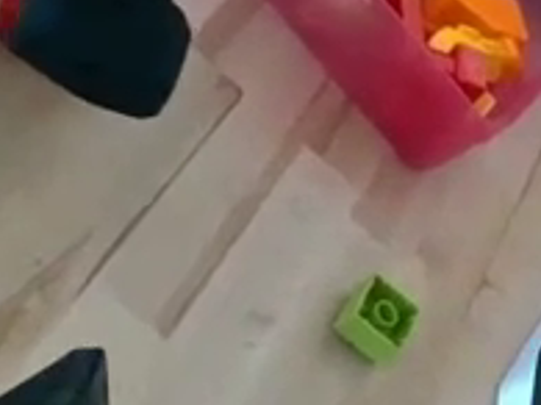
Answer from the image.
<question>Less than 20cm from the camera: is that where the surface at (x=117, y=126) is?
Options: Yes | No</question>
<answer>No</answer>
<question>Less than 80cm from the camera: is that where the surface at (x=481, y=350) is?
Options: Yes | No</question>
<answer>Yes</answer>
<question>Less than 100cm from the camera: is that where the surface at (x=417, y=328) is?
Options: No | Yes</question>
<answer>Yes</answer>
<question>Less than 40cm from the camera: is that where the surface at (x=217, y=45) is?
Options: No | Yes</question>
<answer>No</answer>
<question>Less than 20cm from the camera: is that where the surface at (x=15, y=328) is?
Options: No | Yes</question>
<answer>No</answer>
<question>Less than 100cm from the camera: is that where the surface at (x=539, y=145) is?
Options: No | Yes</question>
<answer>Yes</answer>
